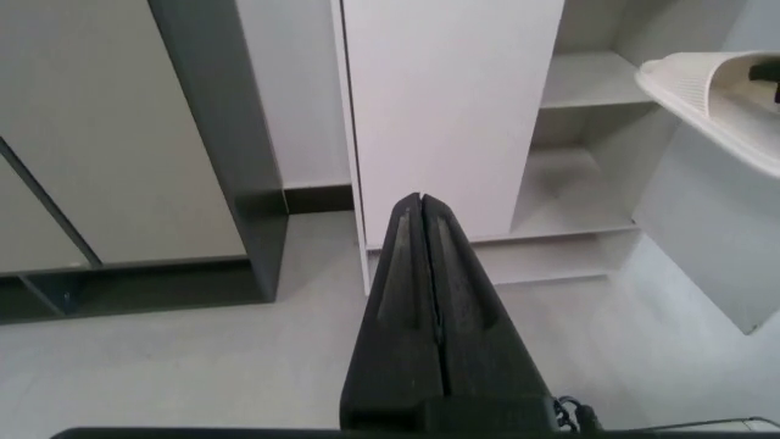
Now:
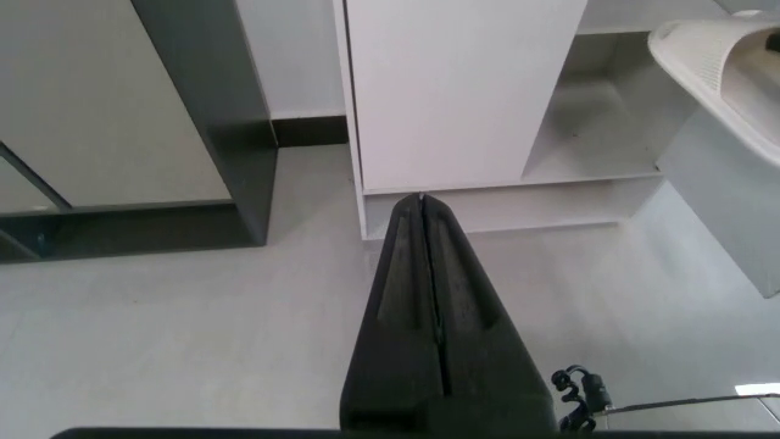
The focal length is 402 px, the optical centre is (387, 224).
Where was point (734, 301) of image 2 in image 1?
[727, 348]
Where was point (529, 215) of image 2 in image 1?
[522, 269]
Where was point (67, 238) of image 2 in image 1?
[90, 296]
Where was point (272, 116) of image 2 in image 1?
[284, 186]
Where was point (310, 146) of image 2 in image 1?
[317, 213]
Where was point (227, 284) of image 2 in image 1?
[236, 339]
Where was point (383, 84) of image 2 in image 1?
[382, 150]
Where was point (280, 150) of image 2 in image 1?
[291, 217]
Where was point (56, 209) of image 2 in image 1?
[88, 265]
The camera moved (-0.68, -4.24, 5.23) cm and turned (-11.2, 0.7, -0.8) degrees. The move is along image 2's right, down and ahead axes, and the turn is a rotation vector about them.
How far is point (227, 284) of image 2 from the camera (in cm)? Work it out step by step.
Match in image 1: (236, 339)
Lens distortion: small
Without the rotation = (236, 339) rotated by (11.2, -0.7, 0.8) degrees = (235, 256)
Disparity in y = 256 - 284 = -28 px
Pixels from centre = 256 - 224 = 32 px
Depth = (focal length * move down - pixels from centre * move ahead) / disparity = (402 * (-4.24) - 32 * 5.23) / (-28) = (-1704.48 - 167.36) / (-28) = -1871.84 / (-28) = 66.9 cm
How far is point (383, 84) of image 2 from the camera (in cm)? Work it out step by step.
Match in image 1: (382, 150)
Lens distortion: small
Without the rotation = (382, 150) rotated by (11.2, -0.7, 0.8) degrees = (378, 64)
Disparity in y = 64 - 84 = -20 px
Pixels from centre = 64 - 224 = -160 px
Depth = (focal length * move down - pixels from centre * move ahead) / disparity = (402 * (-4.24) - (-160) * 5.23) / (-20) = (-1704.48 - (-836.8)) / (-20) = -867.68 / (-20) = 43.4 cm
